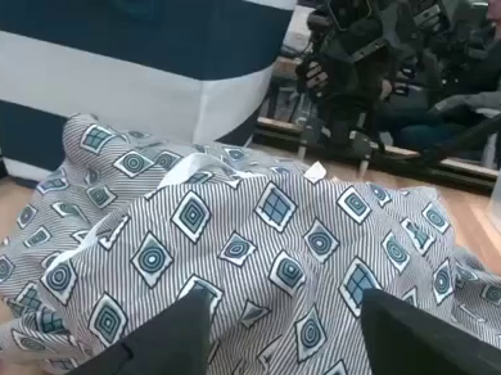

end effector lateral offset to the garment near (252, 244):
Left 0.4 in.
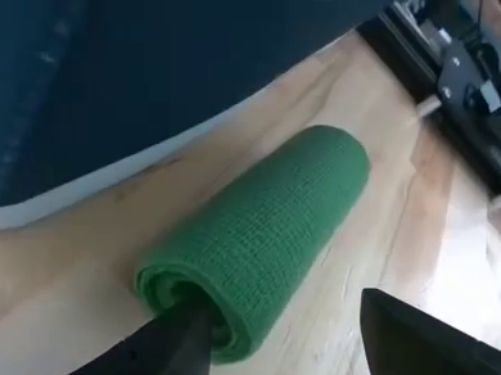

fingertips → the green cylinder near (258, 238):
0.8 in.
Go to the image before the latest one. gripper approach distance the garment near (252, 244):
2.9 in.
